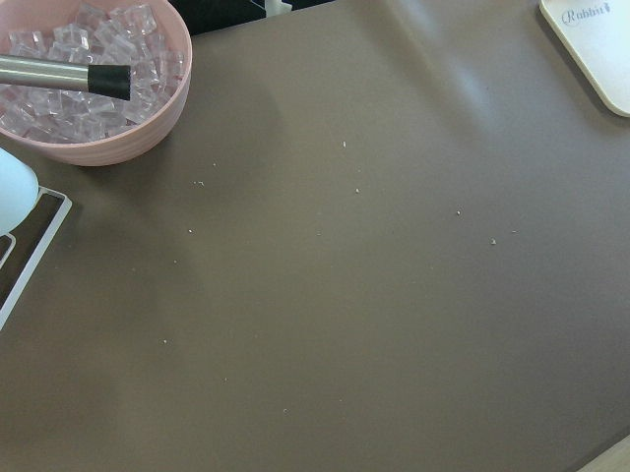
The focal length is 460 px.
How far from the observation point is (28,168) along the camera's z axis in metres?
0.370

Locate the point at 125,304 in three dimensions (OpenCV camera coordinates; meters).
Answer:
(-0.178, 0.062, 0.430)

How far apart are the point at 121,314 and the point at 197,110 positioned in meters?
0.236

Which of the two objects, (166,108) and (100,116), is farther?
(100,116)

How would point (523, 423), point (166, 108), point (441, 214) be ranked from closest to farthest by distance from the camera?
point (166, 108), point (523, 423), point (441, 214)

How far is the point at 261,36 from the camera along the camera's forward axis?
0.561 metres

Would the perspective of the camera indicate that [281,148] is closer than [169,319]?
No

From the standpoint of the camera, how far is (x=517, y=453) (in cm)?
41.8

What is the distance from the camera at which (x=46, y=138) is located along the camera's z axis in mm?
420

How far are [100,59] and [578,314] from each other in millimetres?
546

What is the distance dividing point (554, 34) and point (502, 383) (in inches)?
18.58

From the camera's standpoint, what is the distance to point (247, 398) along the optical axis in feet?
1.349

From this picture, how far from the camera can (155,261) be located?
17.62 inches

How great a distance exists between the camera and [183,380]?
1.349ft

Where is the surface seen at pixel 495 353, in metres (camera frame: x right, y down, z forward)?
(0.177, 0.113, 0.449)

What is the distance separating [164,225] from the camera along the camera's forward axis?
1.513ft

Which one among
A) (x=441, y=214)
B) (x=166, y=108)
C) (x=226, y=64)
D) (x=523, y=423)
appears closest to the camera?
(x=166, y=108)

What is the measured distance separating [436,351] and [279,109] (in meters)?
0.313

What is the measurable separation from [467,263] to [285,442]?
9.97 inches

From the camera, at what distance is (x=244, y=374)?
0.418 m

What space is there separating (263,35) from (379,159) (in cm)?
21.5

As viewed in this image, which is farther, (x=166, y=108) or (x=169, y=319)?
(x=169, y=319)

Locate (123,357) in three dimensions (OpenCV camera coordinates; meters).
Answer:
(-0.173, 0.107, 0.413)
